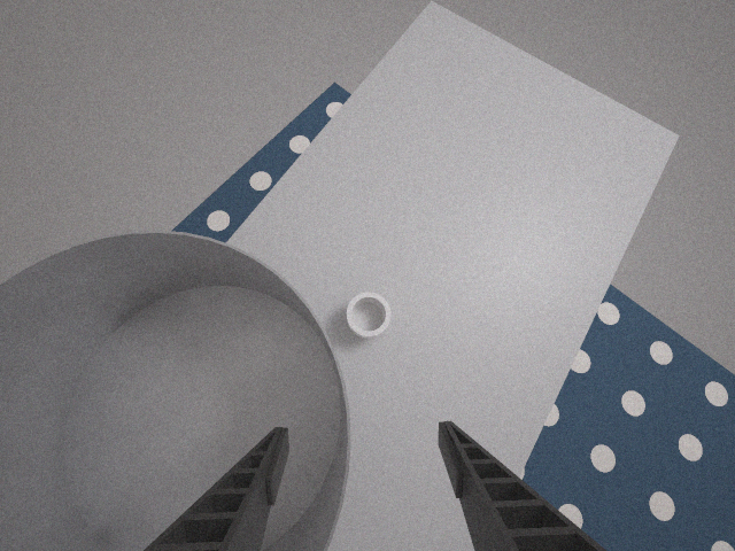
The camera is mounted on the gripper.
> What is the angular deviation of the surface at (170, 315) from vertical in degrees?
90°
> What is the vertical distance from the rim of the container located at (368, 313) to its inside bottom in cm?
2.0 centimeters
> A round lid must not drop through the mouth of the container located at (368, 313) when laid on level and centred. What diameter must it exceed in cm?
3.0 centimeters
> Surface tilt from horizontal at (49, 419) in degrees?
85°
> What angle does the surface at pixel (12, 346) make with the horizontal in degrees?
87°
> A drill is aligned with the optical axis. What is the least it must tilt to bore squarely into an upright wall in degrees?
74°
